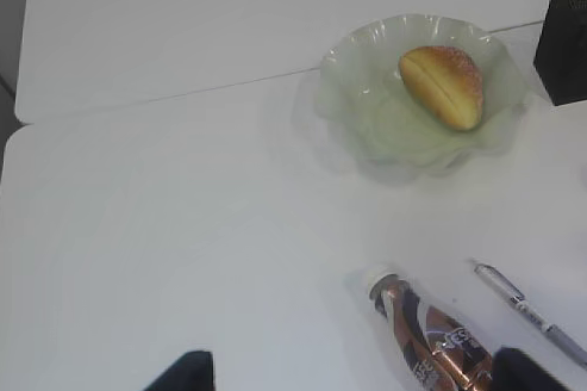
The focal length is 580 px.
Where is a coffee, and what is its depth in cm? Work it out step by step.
Location: (435, 352)
Edge pixels: (412, 371), (466, 329)
Span in the image = √((466 - 412)² + (371 - 329)²) = 68 px
Real span ≈ 5.6 cm
Distance = focal length × real span / span in the image = 580 × 5.6 / 68 = 47.8 cm
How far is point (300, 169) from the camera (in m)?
0.633
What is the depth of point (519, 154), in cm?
61.8
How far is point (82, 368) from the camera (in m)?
0.538
